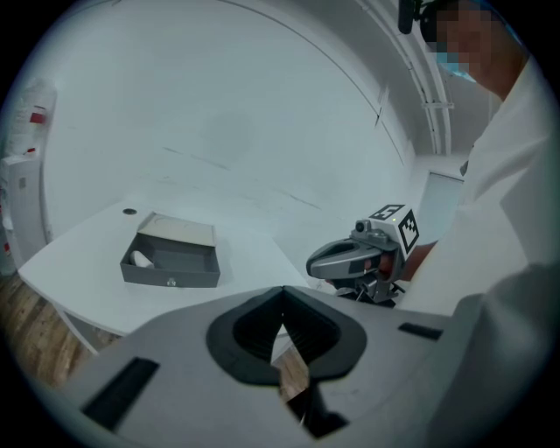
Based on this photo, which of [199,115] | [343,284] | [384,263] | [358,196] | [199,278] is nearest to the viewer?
[384,263]

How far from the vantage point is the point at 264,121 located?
571 millimetres

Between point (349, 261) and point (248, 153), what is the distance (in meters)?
0.645

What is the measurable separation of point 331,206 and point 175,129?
1.036 metres

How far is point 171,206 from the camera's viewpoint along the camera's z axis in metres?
0.541

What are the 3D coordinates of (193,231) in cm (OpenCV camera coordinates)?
(-29.1, 3.0, 39.5)

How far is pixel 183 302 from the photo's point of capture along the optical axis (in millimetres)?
226

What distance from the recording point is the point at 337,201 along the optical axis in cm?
94.2

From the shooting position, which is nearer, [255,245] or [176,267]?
[176,267]

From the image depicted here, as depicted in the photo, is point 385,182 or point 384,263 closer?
point 384,263

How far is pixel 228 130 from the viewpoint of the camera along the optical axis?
529 mm

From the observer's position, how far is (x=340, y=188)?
91.3 cm

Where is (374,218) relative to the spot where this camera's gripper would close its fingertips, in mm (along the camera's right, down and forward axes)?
(149, -60, 86)

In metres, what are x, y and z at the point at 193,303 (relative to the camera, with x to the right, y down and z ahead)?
(-0.196, 0.182, 0.238)

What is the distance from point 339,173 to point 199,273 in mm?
963

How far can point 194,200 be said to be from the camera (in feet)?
1.906

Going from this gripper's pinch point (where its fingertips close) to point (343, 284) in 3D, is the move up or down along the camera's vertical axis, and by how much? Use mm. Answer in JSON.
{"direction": "down", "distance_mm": 56}

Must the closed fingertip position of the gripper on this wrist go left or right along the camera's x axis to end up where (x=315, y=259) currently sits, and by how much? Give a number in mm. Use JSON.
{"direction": "right", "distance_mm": 42}

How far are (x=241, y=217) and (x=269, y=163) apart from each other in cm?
32.8

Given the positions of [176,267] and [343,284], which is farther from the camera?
[176,267]

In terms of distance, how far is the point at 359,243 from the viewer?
19.2 cm

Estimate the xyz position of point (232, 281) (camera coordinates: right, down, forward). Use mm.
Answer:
(-144, 175, 360)

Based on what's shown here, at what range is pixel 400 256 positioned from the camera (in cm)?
14.5

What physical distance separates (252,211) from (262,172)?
216 millimetres

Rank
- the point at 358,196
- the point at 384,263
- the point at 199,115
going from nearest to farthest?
the point at 384,263, the point at 199,115, the point at 358,196

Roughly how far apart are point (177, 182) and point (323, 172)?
830 millimetres

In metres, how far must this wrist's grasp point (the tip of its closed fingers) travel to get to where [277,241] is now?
0.754
